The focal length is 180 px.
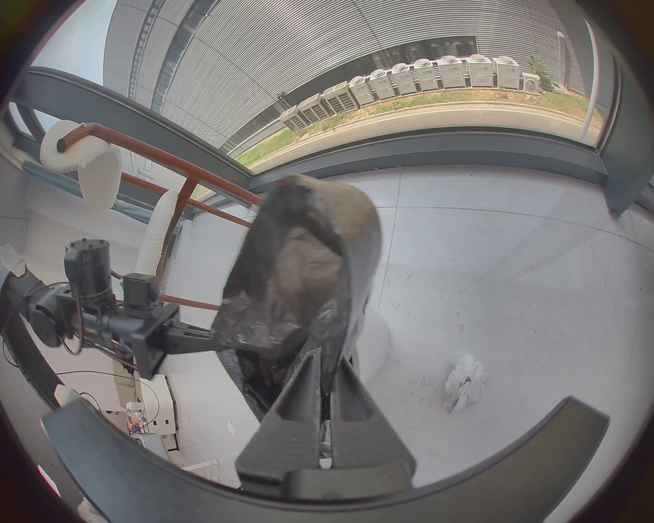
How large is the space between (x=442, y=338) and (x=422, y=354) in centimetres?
5.5

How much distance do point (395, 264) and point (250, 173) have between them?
79.6 cm

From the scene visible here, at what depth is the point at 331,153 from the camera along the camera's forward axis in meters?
0.545

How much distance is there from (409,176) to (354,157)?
17.5 centimetres

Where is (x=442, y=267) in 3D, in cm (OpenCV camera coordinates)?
(25.8, 1.0, 34.6)

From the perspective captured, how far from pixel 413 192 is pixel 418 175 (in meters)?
0.057

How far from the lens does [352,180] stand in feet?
1.764

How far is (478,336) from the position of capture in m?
0.269

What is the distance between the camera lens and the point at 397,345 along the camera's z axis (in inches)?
14.28

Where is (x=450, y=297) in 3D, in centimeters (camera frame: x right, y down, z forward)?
(26.4, 7.3, 32.3)

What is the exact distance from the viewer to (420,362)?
1.062 feet

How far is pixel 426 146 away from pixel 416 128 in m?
0.070

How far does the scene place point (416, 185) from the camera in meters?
0.415

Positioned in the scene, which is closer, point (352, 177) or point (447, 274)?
point (447, 274)

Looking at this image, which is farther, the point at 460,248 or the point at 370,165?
the point at 370,165

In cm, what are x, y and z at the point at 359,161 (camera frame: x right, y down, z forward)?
(10.2, -30.2, 48.4)

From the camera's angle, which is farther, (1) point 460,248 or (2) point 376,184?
(2) point 376,184

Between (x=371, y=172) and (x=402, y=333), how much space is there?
460mm

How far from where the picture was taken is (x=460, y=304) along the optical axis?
30.8 cm

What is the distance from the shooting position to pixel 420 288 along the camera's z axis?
0.364 m

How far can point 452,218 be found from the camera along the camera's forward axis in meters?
0.350
